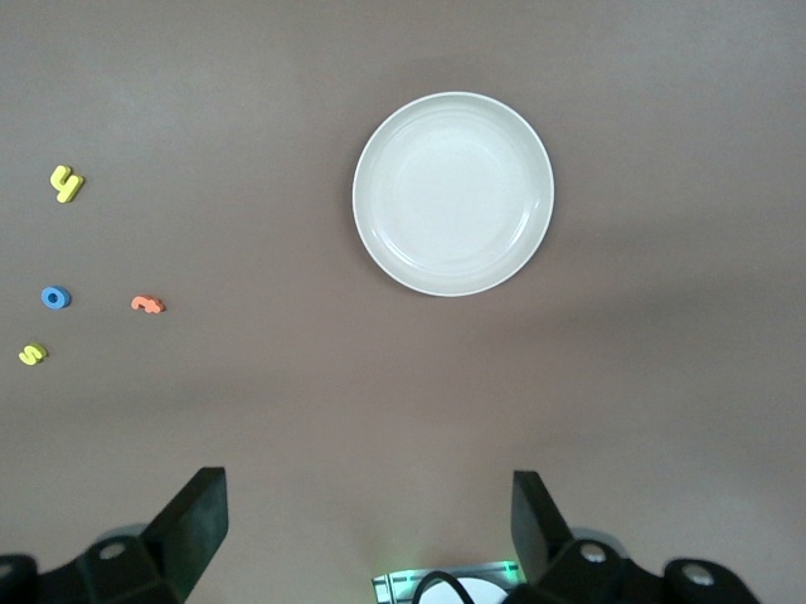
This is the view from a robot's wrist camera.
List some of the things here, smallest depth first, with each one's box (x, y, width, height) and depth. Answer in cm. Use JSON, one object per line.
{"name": "white plate", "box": [353, 92, 201, 204], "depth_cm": 49.7}
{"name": "blue letter o", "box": [42, 286, 29, 24], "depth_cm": 53.3}

